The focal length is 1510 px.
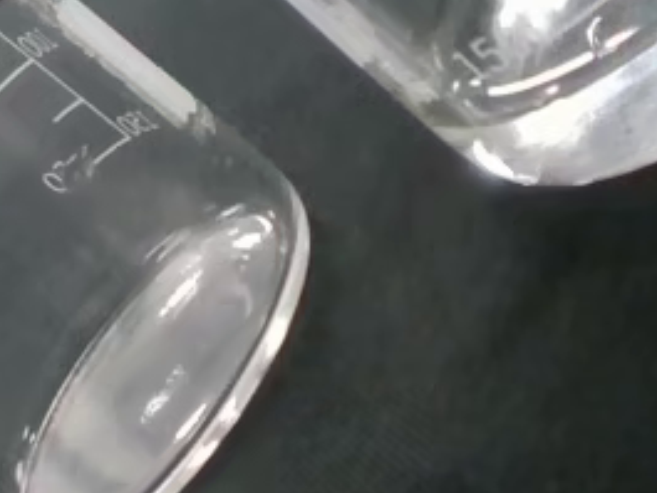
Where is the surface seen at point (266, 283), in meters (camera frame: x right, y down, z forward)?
(-0.007, 0.004, 0.180)

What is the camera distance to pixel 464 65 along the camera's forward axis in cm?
13.6

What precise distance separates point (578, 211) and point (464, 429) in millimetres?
24

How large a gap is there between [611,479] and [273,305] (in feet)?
0.222

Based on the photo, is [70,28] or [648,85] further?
[70,28]

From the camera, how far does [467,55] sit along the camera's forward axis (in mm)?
135

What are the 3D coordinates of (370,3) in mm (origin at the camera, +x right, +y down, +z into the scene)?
(4, -21, 134)

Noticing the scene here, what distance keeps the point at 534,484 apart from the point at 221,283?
2.73 inches

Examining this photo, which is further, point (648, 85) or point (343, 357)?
point (343, 357)

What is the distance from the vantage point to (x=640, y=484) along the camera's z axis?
11.4cm

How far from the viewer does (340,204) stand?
187mm

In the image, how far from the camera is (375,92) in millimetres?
201

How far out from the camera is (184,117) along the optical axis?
18.5 centimetres

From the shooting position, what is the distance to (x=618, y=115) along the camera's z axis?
5.29 inches

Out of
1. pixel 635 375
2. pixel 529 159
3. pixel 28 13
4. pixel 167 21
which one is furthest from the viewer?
pixel 167 21

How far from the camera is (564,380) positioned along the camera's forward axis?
5.10 inches

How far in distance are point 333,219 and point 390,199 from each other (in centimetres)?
1.1

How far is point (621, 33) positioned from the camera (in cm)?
12.9

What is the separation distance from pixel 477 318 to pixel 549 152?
1.8 cm

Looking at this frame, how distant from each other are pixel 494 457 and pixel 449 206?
0.137 ft

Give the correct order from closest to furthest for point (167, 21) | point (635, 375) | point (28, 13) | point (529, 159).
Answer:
point (635, 375) < point (529, 159) < point (28, 13) < point (167, 21)

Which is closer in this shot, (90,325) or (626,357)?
(626,357)

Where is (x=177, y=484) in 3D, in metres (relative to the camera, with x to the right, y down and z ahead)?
(-0.017, 0.027, 0.170)
